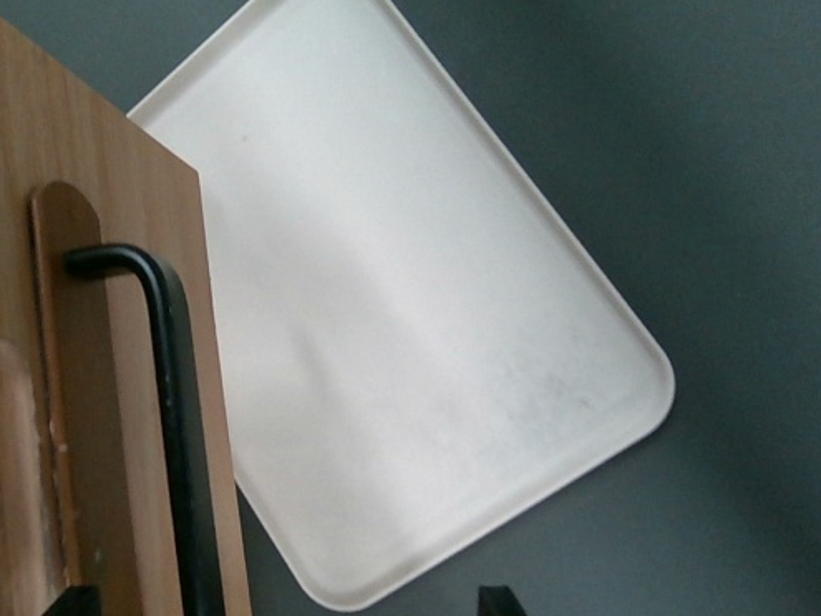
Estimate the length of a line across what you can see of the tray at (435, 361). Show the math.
True span ≈ 38.5 cm
Opposite edges: (212, 37), (512, 517)
Span in pixels = sqrt((512 - 212)^2 + (517 - 37)^2) = 566 px
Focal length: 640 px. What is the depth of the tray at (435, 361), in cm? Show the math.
Distance from the camera = focal length * true span / span in pixels = 640 * 38.5 / 566 = 43.5 cm
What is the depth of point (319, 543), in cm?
43.5
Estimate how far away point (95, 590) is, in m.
0.14
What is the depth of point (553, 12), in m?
0.39
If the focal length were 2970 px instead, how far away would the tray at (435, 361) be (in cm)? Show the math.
Distance from the camera = focal length * true span / span in pixels = 2970 * 38.5 / 566 = 202.0 cm
